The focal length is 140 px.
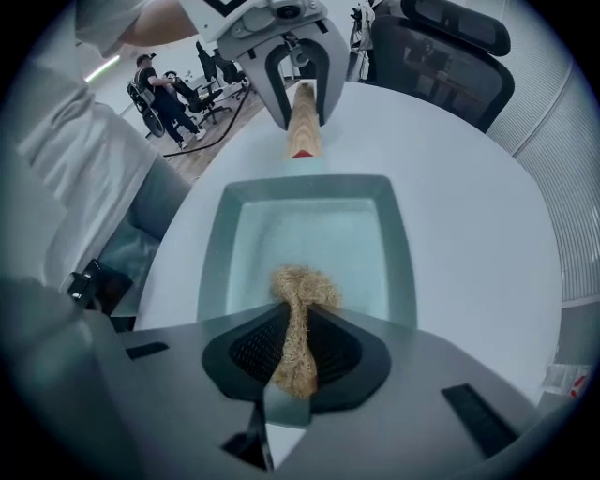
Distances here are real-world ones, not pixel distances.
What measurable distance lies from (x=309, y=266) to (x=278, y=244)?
0.121ft

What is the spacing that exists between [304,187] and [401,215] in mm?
92

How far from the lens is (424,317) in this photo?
0.094 m

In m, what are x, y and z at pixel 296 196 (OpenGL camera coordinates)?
(-0.006, 0.042, -0.143)

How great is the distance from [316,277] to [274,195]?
9.4 centimetres

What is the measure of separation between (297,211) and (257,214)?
0.146ft

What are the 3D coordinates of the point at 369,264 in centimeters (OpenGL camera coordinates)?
(6.0, -2.4, -11.7)

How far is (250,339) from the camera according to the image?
6.0cm

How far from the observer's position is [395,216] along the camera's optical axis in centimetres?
11.1

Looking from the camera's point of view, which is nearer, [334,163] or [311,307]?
[311,307]

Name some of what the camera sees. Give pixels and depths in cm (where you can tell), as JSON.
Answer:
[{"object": "distant people", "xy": [155, 79]}, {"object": "scrubber", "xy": [297, 324], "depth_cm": 9.7}, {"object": "office chair", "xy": [441, 55]}]

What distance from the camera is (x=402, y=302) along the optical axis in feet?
0.311

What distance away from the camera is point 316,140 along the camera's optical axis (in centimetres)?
12.1

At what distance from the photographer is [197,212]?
0.562 feet

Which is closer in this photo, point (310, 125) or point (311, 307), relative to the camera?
point (311, 307)

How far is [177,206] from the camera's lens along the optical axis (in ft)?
0.917

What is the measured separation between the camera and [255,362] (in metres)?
0.061

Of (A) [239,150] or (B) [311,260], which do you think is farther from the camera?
(A) [239,150]
